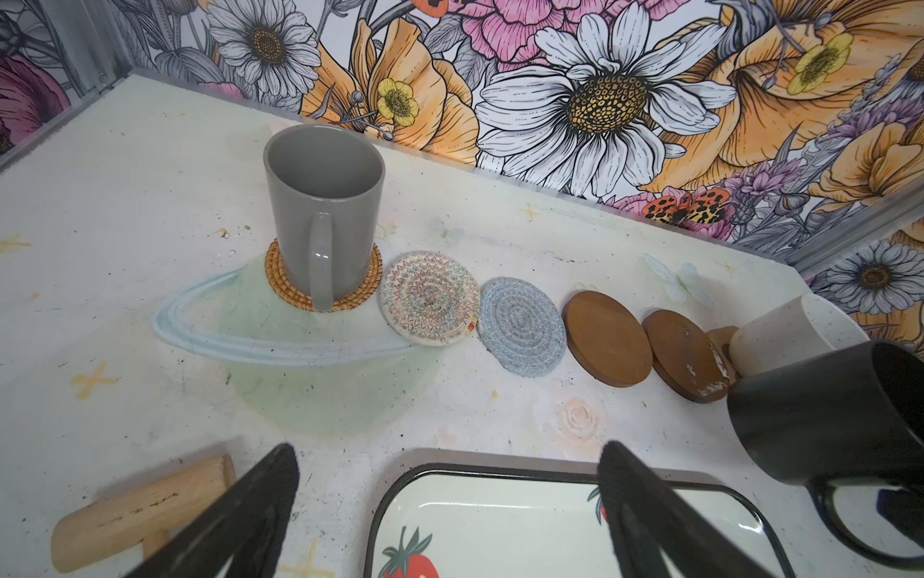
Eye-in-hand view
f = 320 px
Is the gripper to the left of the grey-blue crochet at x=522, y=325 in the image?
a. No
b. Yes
b
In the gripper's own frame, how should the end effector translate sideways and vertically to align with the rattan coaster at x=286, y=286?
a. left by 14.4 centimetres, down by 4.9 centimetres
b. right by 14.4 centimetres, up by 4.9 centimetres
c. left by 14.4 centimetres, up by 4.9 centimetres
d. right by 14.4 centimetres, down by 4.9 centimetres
a
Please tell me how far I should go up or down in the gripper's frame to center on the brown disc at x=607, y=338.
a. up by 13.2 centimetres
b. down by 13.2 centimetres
b
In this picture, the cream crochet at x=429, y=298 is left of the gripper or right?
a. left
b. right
a
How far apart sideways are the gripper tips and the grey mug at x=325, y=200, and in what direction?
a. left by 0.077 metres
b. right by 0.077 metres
a
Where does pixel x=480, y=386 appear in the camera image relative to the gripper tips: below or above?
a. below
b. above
b
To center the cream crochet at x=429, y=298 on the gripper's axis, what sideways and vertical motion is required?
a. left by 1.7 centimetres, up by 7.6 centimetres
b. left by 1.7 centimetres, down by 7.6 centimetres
b
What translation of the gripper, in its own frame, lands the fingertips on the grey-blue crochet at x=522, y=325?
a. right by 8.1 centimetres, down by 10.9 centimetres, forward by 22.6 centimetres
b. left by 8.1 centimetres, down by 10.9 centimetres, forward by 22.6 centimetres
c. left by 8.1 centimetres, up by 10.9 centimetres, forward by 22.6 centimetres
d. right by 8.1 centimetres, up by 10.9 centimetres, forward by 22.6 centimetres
a
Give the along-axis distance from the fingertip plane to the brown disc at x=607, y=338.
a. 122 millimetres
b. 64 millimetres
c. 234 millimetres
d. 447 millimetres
c
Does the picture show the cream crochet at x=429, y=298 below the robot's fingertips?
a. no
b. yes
a
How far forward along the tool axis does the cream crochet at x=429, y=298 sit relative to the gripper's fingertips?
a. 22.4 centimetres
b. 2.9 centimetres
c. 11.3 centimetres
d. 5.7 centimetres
a
